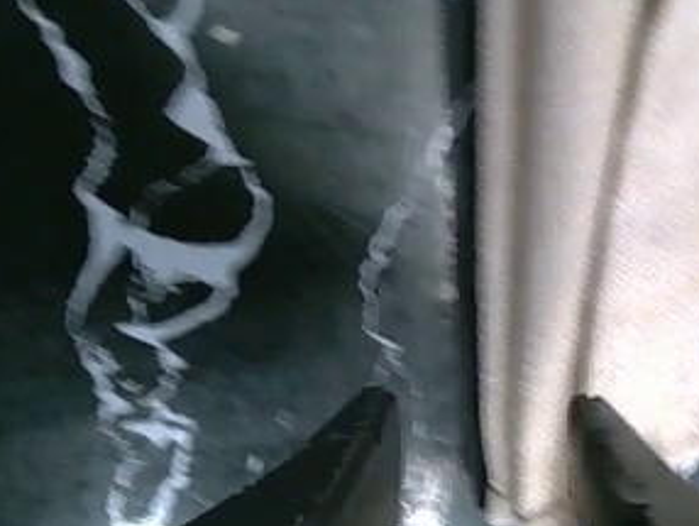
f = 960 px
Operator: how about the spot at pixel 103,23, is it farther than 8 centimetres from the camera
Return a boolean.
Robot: true
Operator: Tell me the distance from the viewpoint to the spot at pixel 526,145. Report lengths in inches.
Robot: 6.3 inches
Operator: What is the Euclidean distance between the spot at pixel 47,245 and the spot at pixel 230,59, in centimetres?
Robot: 3.5 centimetres
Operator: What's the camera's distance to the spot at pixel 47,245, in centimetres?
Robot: 13.7 centimetres
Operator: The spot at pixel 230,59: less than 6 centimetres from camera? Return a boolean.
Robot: false
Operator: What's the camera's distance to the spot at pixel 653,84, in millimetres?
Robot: 165 millimetres
